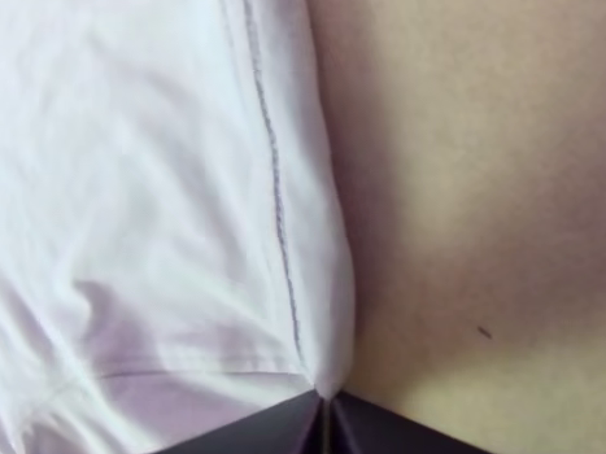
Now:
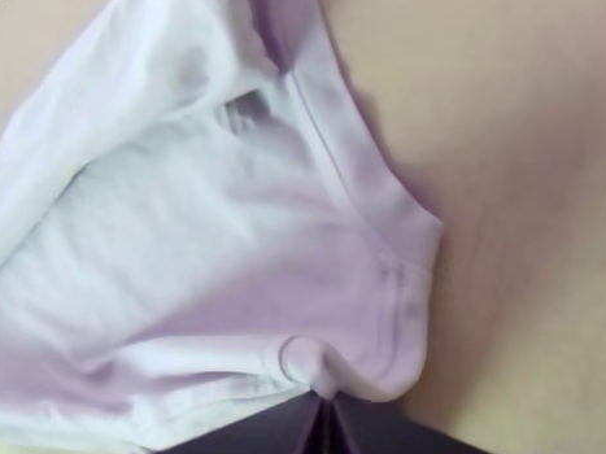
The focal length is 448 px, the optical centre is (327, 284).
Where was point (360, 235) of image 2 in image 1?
out of view
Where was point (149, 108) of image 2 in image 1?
out of view
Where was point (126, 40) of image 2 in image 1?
out of view
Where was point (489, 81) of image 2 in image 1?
out of view
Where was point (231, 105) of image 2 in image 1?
out of view
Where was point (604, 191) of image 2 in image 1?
out of view
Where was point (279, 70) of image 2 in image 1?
out of view
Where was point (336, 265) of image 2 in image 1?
out of view
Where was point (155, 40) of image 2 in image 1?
out of view
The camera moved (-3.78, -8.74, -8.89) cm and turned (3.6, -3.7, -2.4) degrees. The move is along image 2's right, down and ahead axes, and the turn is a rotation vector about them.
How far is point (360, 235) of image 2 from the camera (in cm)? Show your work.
In image 1: out of view, so can't triangulate
Depth by eye ≈ 17.8 cm
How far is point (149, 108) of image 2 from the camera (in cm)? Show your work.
In image 1: out of view, so can't triangulate
Depth by eye ≈ 18.2 cm
